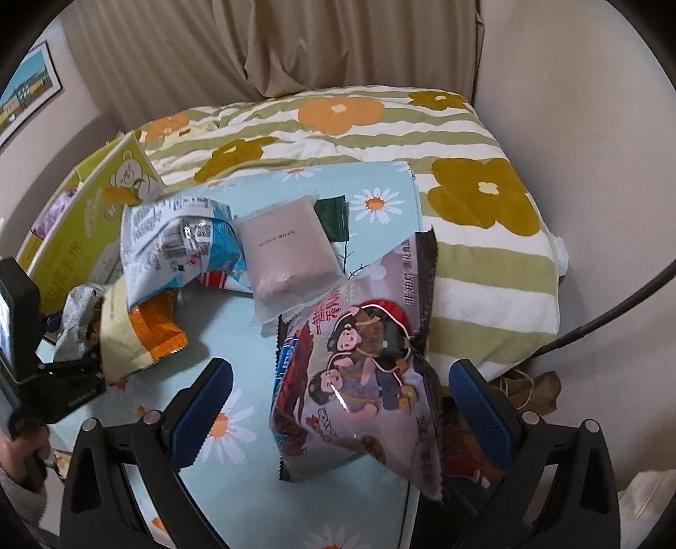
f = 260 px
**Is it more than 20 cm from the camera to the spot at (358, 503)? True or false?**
false

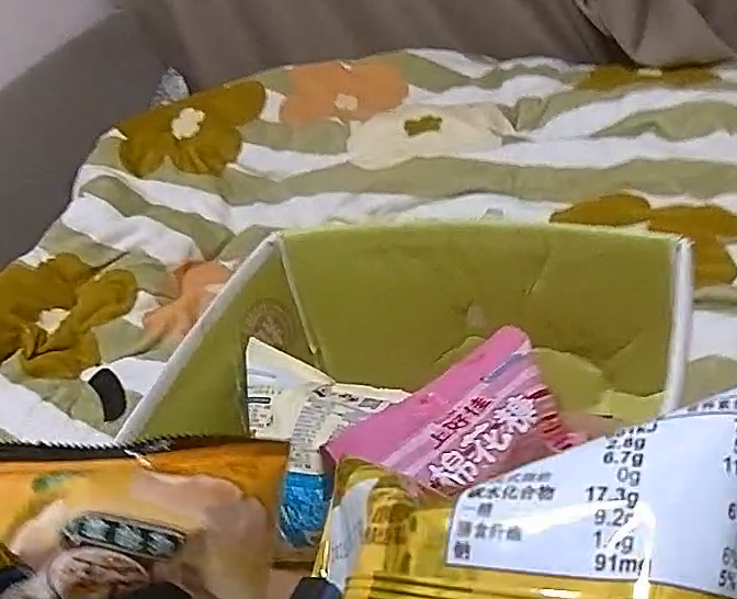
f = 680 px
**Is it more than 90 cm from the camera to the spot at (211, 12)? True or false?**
true

